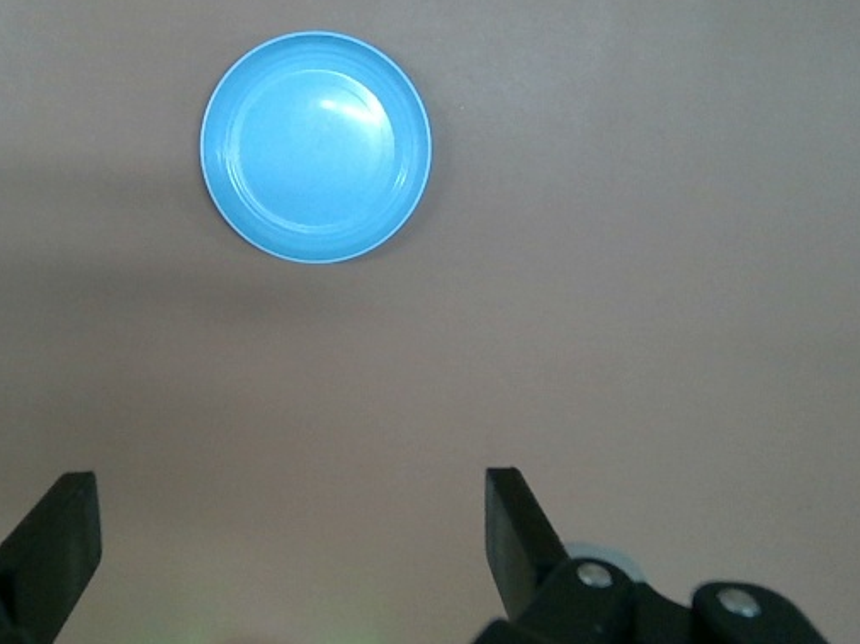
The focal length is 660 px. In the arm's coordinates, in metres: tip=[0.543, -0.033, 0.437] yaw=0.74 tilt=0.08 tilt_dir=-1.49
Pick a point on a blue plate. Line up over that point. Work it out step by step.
Blue plate: at (316, 135)
Going straight down, the gripper lands at: (342, 220)
Offset right in the image ~ -0.021 m
Offset up in the image ~ 0.076 m
Image right, in the arm's axes = (cos(yaw), sin(yaw)) = (cos(0.74), sin(0.74)) = (0.738, 0.674)
Image up, in the arm's axes = (-sin(yaw), cos(yaw)) = (-0.674, 0.738)
Move = offset right * image right + offset up * image up = -0.021 * (0.738, 0.674) + 0.076 * (-0.674, 0.738) = (-0.067, 0.042) m
Goal = tip + move = (0.543, -0.033) + (-0.067, 0.042) = (0.476, 0.009) m
Length of the move = sqrt((-0.067)**2 + 0.042**2) = 0.079 m
Lined up to begin with (within 0.02 m)? 0.079 >= 0.02, so no
